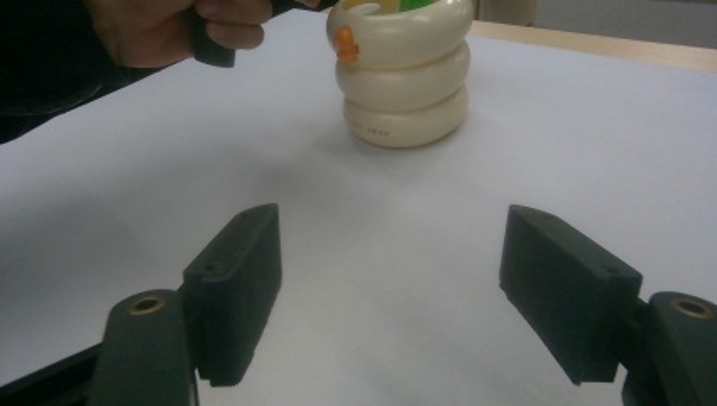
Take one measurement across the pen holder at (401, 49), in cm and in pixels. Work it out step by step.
Actual size ≈ 9.1 cm
Edges: (337, 73), (465, 73)
Size in the image = 465 - 337 = 128 px
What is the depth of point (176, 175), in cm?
31.2
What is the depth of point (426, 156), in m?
0.28
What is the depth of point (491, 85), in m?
0.34
